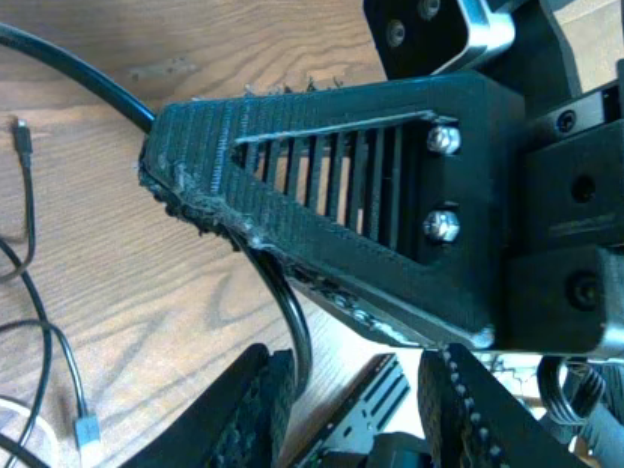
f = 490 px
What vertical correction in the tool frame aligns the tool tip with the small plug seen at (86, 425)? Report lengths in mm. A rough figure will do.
248 mm down
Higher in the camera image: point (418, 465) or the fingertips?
The fingertips
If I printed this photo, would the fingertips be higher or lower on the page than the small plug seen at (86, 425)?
Higher
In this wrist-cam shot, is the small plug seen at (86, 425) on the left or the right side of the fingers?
Left
